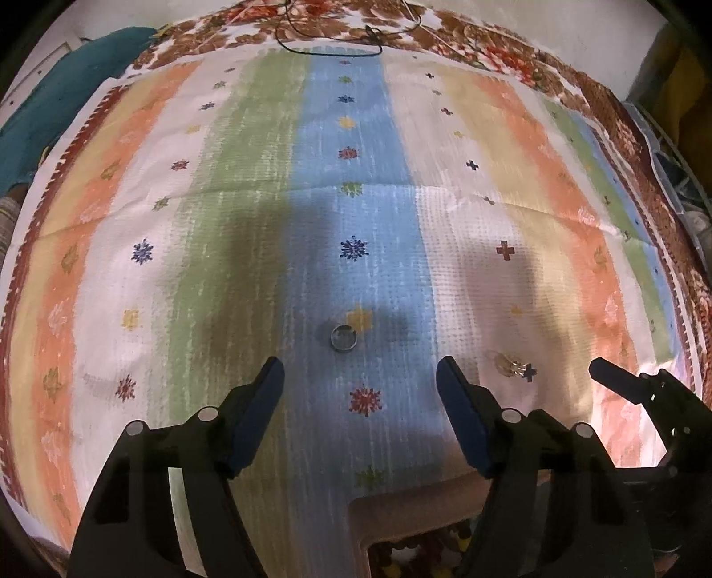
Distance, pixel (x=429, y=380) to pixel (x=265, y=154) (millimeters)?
258 mm
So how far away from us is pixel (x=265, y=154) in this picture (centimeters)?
24.1 cm
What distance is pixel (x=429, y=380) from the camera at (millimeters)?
188 mm
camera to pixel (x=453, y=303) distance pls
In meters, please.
0.210 m
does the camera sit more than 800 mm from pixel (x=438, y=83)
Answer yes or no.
no
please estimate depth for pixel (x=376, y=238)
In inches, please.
8.8 in
